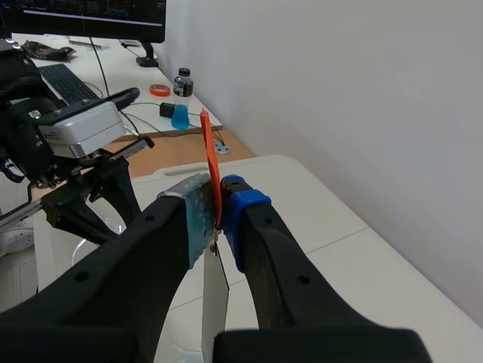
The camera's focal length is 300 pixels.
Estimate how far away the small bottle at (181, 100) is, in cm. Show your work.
Physical size ≈ 22.5 cm
Edges: (180, 128), (184, 68)
Size in pixels = √((184 - 180)² + (128 - 68)²) = 60 px
Depth = focal length · physical size / size in pixels = 300 · 22.5 / 60 = 112.5 cm
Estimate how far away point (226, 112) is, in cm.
119.4
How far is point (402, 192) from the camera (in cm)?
64.5
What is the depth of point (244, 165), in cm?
65.8
